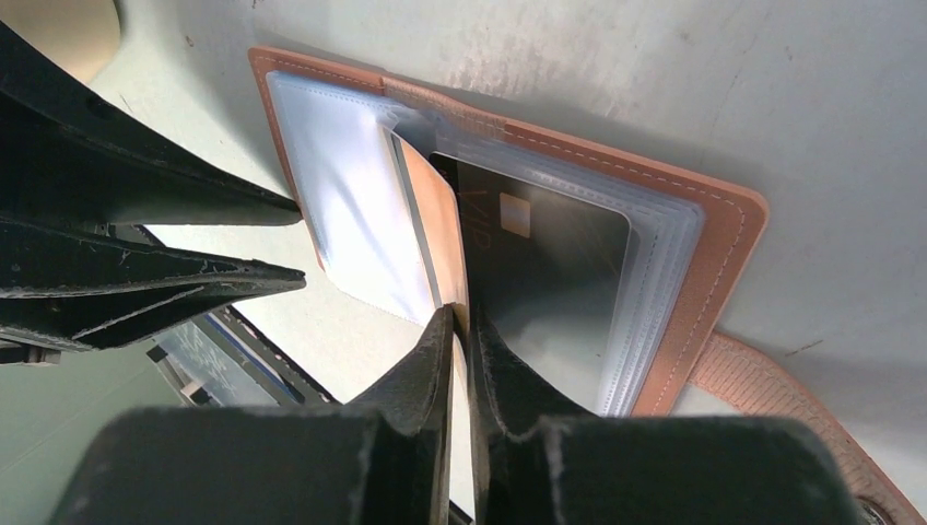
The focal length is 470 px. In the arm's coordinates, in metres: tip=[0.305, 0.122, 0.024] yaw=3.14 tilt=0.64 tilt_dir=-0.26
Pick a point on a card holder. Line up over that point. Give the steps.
Card holder: pixel (339, 106)
Spot straight below the gripper: (491, 285)
Offset right in the image ≈ -0.053 m
Offset up in the image ≈ 0.051 m
Image right, in the arm's axes = (cos(yaw), sin(yaw)) = (cos(3.14), sin(3.14)) = (-1.000, 0.002)
Image up, in the arm's axes = (-sin(yaw), cos(yaw)) = (-0.002, -1.000)
Move = offset right × image right + offset up × image up = -0.053 × (-1.000, 0.002) + 0.051 × (-0.002, -1.000) = (0.053, -0.051) m
New position = tip + move = (0.305, 0.122) + (0.053, -0.051) = (0.358, 0.071) m
Length of the move = √(0.053² + (-0.051)²) = 0.074 m
Already lined up (within 0.02 m)? 0.074 ≥ 0.02, so no
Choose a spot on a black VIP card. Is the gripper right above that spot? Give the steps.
Black VIP card: pixel (546, 241)
Spot straight below the gripper: (491, 285)
Offset right in the image ≈ 0.022 m
Offset up in the image ≈ 0.038 m
Image right, in the arm's axes = (cos(yaw), sin(yaw)) = (cos(3.14), sin(3.14)) = (-1.000, 0.002)
Image up, in the arm's axes = (-sin(yaw), cos(yaw)) = (-0.002, -1.000)
Move = offset right × image right + offset up × image up = 0.022 × (-1.000, 0.002) + 0.038 × (-0.002, -1.000) = (-0.022, -0.038) m
New position = tip + move = (0.305, 0.122) + (-0.022, -0.038) = (0.283, 0.084) m
Length of the move = √((-0.022)² + (-0.038)²) = 0.044 m
Lined up (within 0.02 m)? 0.044 ≥ 0.02, so no
